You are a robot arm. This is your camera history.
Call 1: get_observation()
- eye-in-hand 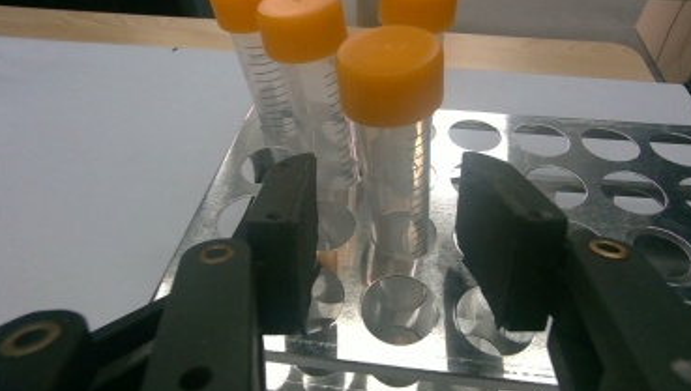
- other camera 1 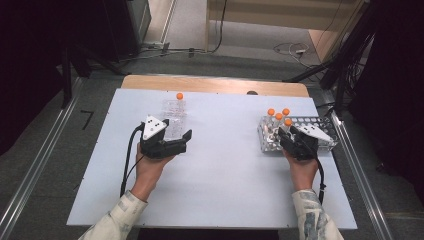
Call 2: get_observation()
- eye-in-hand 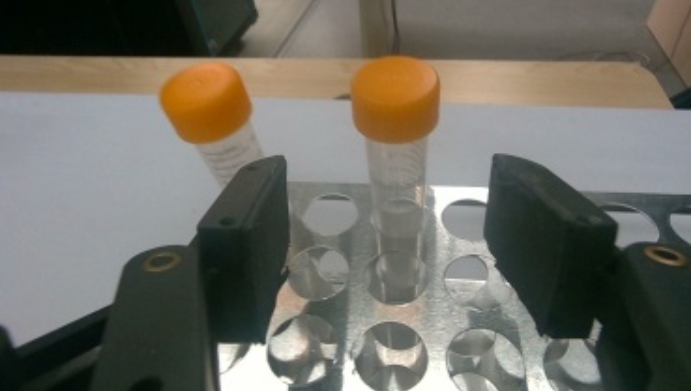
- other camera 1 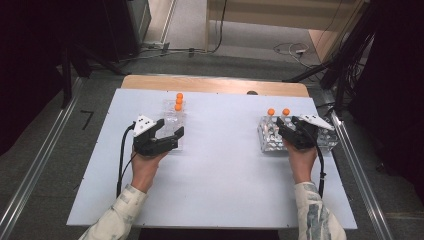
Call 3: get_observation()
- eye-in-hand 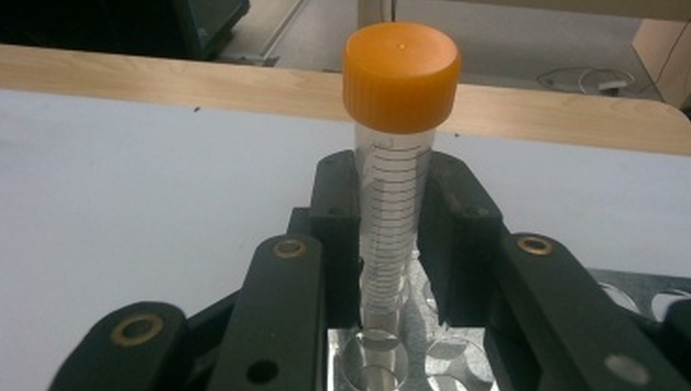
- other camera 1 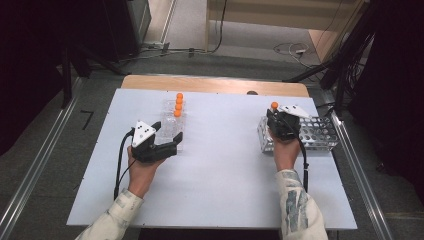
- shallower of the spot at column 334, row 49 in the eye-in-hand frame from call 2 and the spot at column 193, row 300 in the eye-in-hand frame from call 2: The spot at column 193, row 300 in the eye-in-hand frame from call 2.
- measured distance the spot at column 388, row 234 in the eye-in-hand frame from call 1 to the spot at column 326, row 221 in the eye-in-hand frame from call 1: 18 mm.
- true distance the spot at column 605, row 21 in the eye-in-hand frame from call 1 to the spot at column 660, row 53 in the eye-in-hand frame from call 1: 398 mm.
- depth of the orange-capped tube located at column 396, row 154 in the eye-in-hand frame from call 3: 75 mm.
